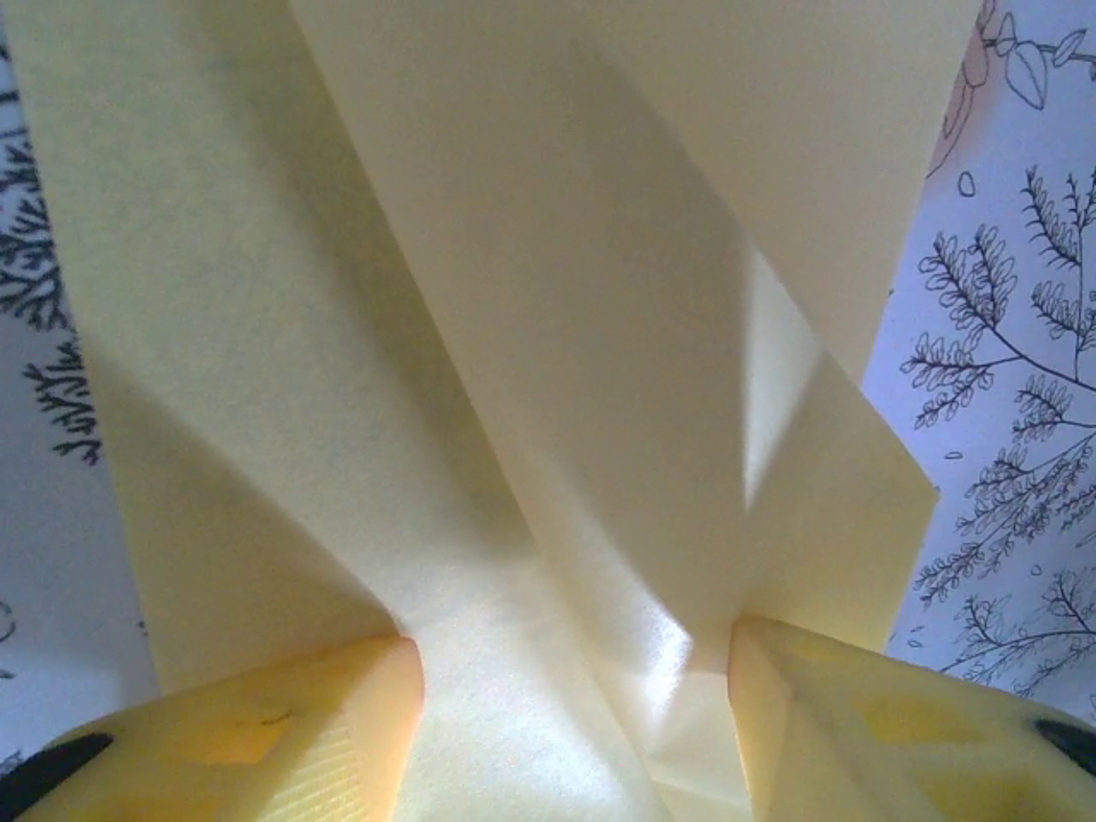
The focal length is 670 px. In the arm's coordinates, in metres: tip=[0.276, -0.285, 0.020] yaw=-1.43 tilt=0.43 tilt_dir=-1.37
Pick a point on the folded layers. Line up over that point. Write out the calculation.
Folded layers: at (516, 343)
Going straight down, the gripper lands at: (547, 626)
Gap right in the picture ≈ -0.004 m
Gap up in the picture ≈ 0.045 m
Picture right, in the arm's axes = (cos(yaw), sin(yaw)) = (cos(-1.43), sin(-1.43)) = (0.140, -0.990)
Picture up, in the arm's axes = (-sin(yaw), cos(yaw)) = (0.990, 0.140)
Move = gap right * picture right + gap up * picture up = -0.004 * (0.140, -0.990) + 0.045 * (0.990, 0.140) = (0.044, 0.010) m
Target = tip + move = (0.276, -0.285) + (0.044, 0.010) = (0.320, -0.275) m
Length of the move = sqrt(0.044^2 + 0.010^2) = 0.045 m
Lined up before moving (within 0.02 m)? 0.045 >= 0.02, so no
